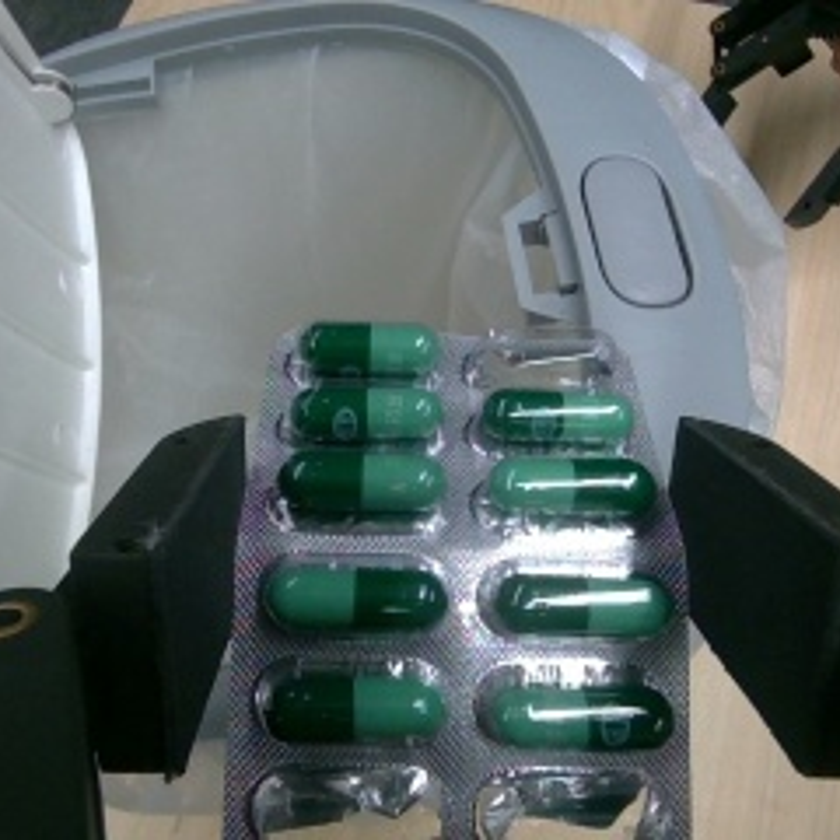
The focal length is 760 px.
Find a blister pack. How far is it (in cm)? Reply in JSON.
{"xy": [456, 691], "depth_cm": 7.8}
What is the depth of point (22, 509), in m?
0.169
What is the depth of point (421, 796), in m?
0.076
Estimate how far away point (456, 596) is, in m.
0.082
